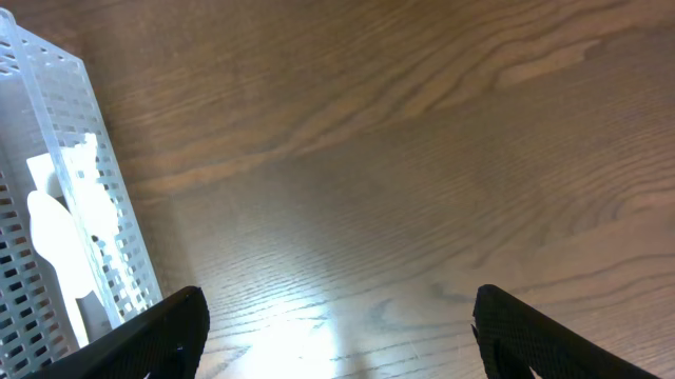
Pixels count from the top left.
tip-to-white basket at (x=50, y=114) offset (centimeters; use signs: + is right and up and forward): [-23, 1, 20]
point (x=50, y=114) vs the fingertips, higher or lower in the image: higher
